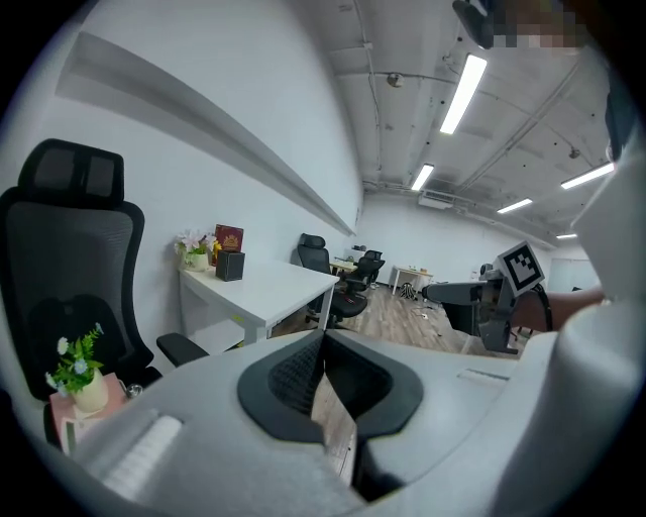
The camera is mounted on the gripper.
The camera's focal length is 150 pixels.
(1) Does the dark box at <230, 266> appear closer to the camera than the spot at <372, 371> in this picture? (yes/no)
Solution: no
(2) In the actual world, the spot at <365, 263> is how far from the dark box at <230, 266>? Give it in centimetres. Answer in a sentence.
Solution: The spot at <365, 263> and the dark box at <230, 266> sit about 216.2 centimetres from each other.
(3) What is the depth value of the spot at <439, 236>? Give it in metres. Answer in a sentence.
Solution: From the lens, the spot at <439, 236> is about 4.290 metres away.
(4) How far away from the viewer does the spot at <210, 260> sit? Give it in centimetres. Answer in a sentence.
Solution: Measured from the camera, the spot at <210, 260> is 70.4 centimetres away.
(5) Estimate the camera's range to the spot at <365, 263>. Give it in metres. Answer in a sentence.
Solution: The spot at <365, 263> appears at a camera distance of 2.432 metres.
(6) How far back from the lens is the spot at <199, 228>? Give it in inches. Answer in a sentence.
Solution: The distance from the camera to the spot at <199, 228> is 25.5 inches.
